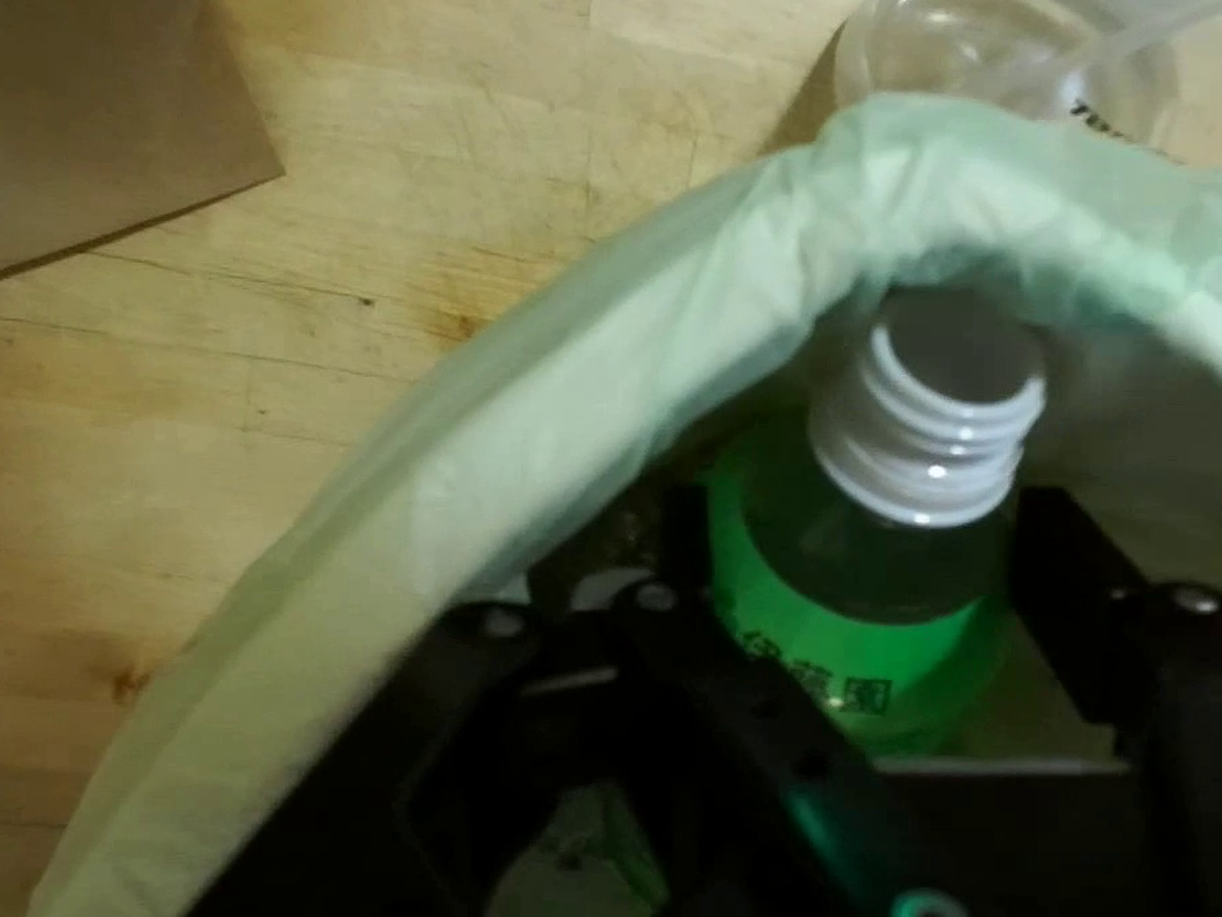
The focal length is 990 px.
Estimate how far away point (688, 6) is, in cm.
31.2
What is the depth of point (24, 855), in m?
0.316
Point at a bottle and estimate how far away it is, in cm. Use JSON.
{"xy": [860, 517], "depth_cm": 13.6}
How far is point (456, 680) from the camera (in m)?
0.105
